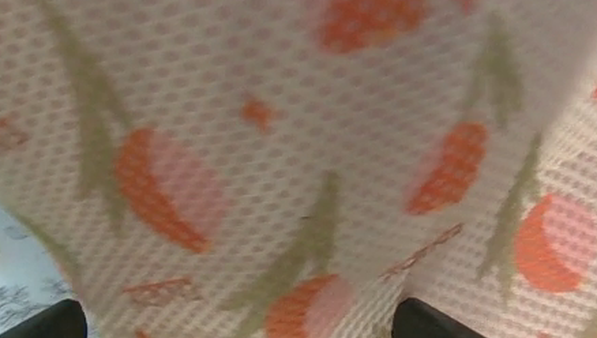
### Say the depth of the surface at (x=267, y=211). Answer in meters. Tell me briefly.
That's 0.123 m.

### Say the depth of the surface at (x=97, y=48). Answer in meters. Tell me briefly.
That's 0.109 m.

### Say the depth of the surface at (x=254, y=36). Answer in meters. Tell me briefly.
That's 0.108 m.

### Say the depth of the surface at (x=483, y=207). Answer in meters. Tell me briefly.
That's 0.140 m.

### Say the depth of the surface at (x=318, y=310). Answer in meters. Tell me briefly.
That's 0.137 m.

